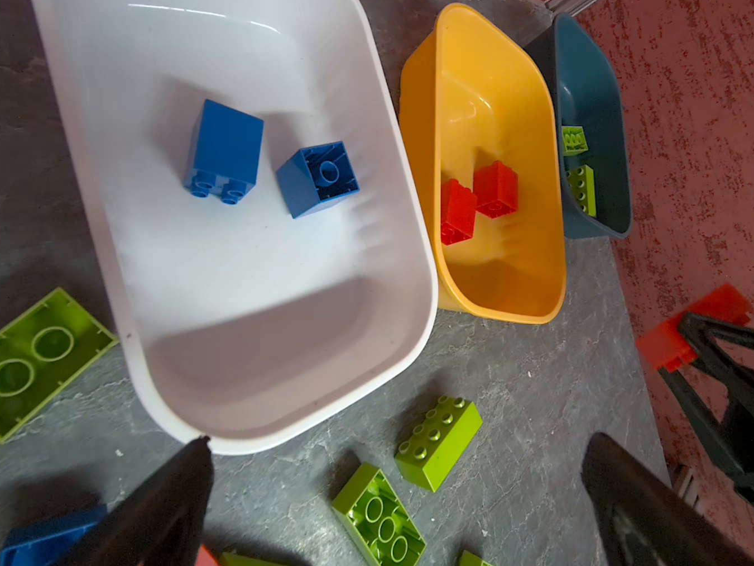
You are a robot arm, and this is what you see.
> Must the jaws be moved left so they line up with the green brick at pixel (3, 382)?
Yes
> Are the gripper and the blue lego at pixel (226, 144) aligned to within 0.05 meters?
No
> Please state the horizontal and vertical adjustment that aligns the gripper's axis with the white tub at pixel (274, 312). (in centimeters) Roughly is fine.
8 centimeters to the left, then 6 centimeters down
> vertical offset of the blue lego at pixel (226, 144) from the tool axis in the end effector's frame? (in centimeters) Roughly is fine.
4 centimeters up
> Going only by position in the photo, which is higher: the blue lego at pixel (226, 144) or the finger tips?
The blue lego at pixel (226, 144)
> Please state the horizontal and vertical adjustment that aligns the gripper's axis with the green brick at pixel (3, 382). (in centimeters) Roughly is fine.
16 centimeters to the left, then 3 centimeters down
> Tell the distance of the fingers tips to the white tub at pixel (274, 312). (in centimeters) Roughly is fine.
16 centimeters
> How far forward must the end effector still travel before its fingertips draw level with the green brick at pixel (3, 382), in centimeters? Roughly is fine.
5 centimeters
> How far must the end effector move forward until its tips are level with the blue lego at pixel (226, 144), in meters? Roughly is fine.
0.14 meters
